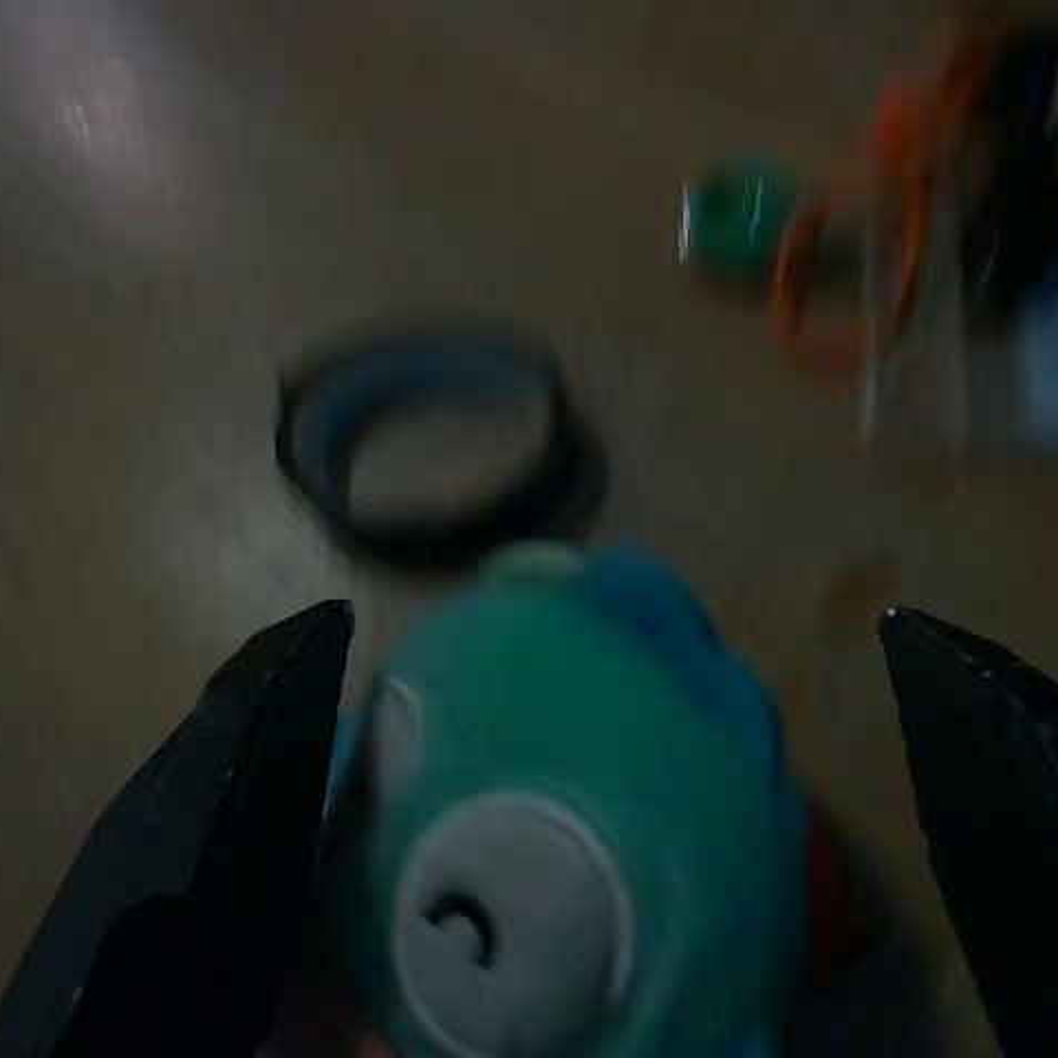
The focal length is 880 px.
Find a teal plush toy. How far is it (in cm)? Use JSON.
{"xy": [565, 869], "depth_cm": 7.9}
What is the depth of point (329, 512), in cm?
14.6
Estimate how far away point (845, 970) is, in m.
0.119
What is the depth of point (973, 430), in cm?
15.1
